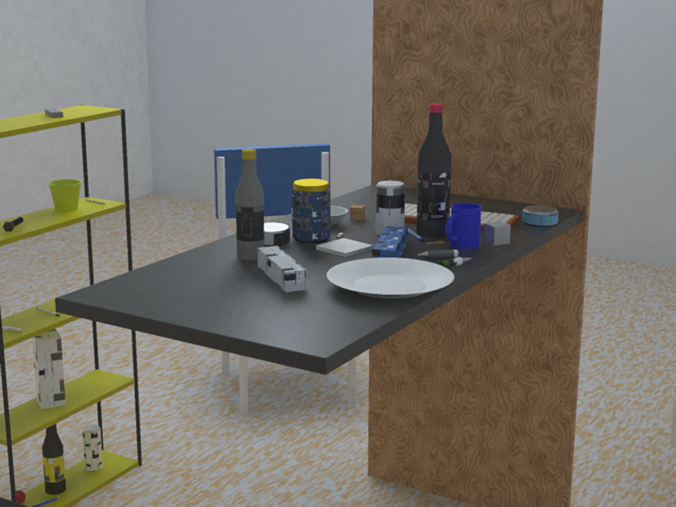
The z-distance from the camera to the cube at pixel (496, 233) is 2.50 m.
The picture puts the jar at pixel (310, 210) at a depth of 2.50 m.
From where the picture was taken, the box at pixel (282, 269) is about 2.17 m away.
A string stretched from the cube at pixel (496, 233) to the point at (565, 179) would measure 0.43 m.
